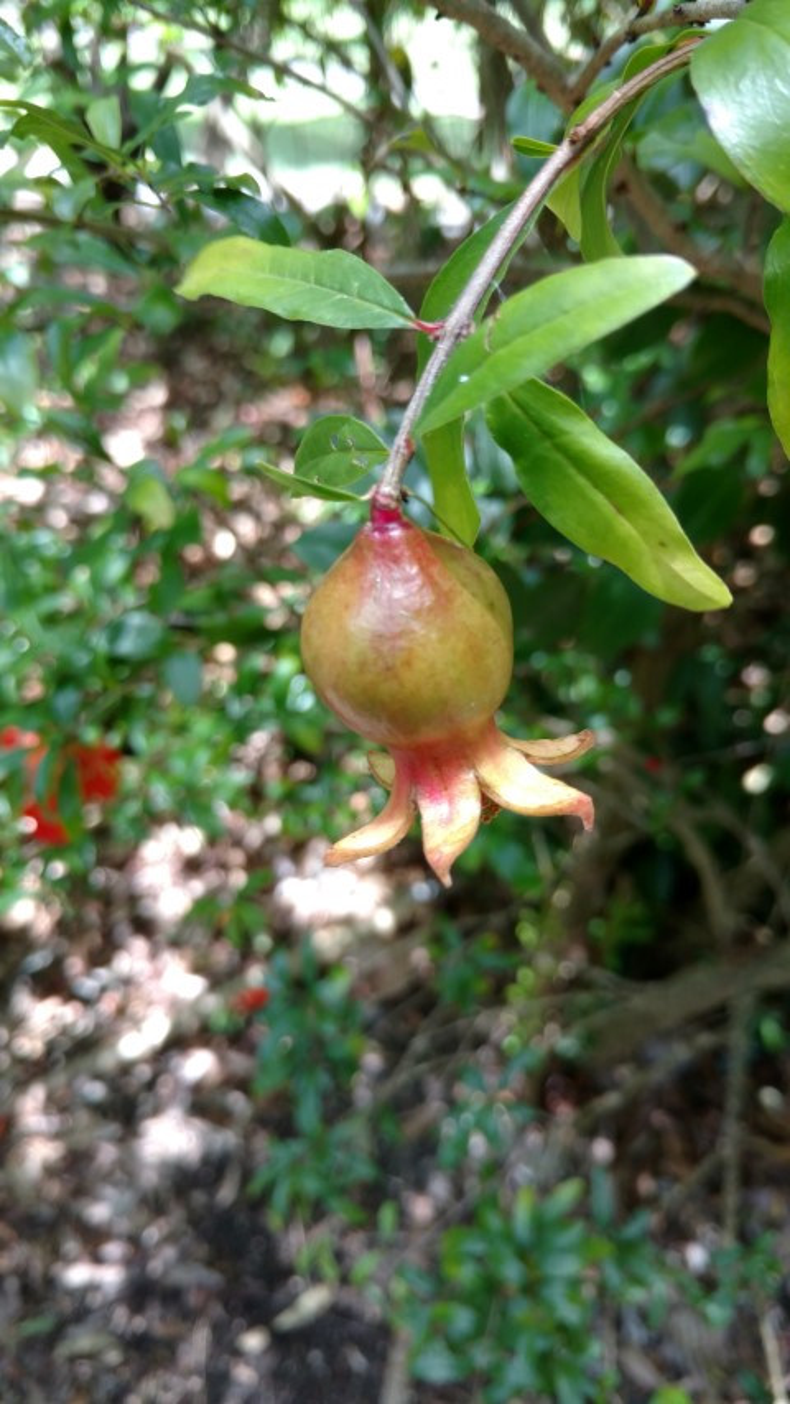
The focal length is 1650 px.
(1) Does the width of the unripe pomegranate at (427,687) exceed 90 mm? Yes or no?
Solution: No
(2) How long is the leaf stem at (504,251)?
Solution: About 108 mm
